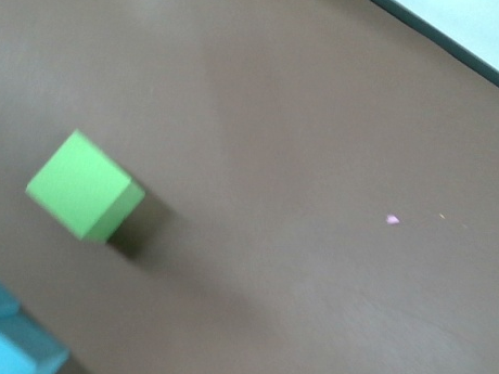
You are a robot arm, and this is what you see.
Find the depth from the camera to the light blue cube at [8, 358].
32 centimetres.
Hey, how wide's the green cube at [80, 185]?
8 centimetres.
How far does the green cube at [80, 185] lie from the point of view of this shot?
33 centimetres.
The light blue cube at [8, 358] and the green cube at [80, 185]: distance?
14 centimetres.
